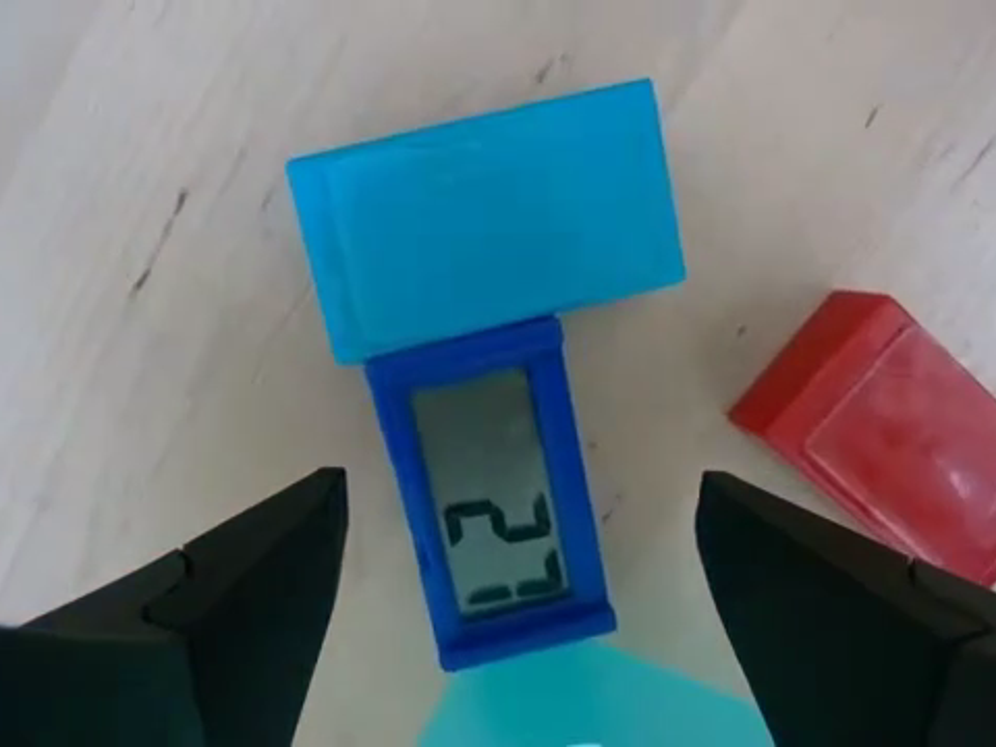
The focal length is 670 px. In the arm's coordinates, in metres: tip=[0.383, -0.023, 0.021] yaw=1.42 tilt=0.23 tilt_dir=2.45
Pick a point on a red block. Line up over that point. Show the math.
Red block: at (909, 434)
Spot straight below the gripper: (501, 470)
Gap right in the picture ≈ 0.078 m
Gap up in the picture ≈ 0.006 m
Picture right, in the arm's axes = (cos(yaw), sin(yaw)) = (cos(1.42), sin(1.42)) = (0.150, 0.989)
Picture up, in the arm's axes = (-sin(yaw), cos(yaw)) = (-0.989, 0.150)
Move = gap right · picture right + gap up · picture up = 0.078 · (0.150, 0.989) + 0.006 · (-0.989, 0.150) = (0.006, 0.078) m
New position = tip + move = (0.383, -0.023) + (0.006, 0.078) = (0.389, 0.055) m
Distance to move = √(0.006² + 0.078²) = 0.078 m
Lined up before moving (within 0.02 m)? 0.078 ≥ 0.02, so no
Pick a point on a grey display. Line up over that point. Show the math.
Grey display: at (492, 509)
Spot straight below the gripper: (501, 470)
Gap right in the picture ≈ -0.001 m
Gap up in the picture ≈ -0.008 m
Picture right, in the arm's axes = (cos(yaw), sin(yaw)) = (cos(1.42), sin(1.42)) = (0.150, 0.989)
Picture up, in the arm's axes = (-sin(yaw), cos(yaw)) = (-0.989, 0.150)
Move = gap right · picture right + gap up · picture up = -0.001 · (0.150, 0.989) + (-0.008) · (-0.989, 0.150) = (0.008, -0.002) m
New position = tip + move = (0.383, -0.023) + (0.008, -0.002) = (0.391, -0.025) m
Distance to move = √(0.008² + (-0.002)²) = 0.008 m
Lined up before moving (within 0.02 m)? 0.008 < 0.02, so yes
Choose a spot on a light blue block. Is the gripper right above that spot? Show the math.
Light blue block: at (488, 214)
Spot straight below the gripper: (501, 470)
Gap right in the picture ≈ -0.004 m
Gap up in the picture ≈ 0.045 m
Picture right, in the arm's axes = (cos(yaw), sin(yaw)) = (cos(1.42), sin(1.42)) = (0.150, 0.989)
Picture up, in the arm's axes = (-sin(yaw), cos(yaw)) = (-0.989, 0.150)
Move = gap right · picture right + gap up · picture up = -0.004 · (0.150, 0.989) + 0.045 · (-0.989, 0.150) = (-0.045, 0.003) m
New position = tip + move = (0.383, -0.023) + (-0.045, 0.003) = (0.338, -0.020) m
Distance to move = √((-0.045)² + 0.003²) = 0.045 m
Lined up (within 0.02 m)? 0.045 ≥ 0.02, so no
